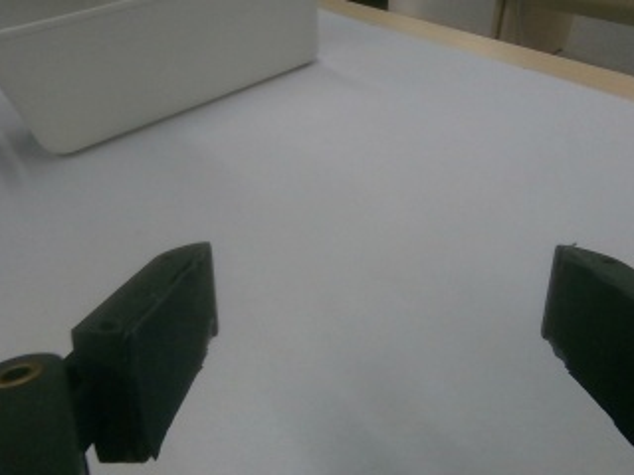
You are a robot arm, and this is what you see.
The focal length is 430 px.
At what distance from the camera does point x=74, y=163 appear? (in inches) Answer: It's 13.3 inches away.
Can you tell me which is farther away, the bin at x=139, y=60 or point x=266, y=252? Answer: I think the bin at x=139, y=60.
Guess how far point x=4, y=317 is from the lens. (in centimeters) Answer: It's roughly 23.4 centimeters from the lens.
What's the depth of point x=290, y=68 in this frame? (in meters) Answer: Roughly 0.414 meters from the viewpoint.
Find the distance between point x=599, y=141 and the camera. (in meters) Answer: It's roughly 0.297 meters from the lens.
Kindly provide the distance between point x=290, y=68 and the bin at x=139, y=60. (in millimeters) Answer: Somewhere around 138 millimeters.
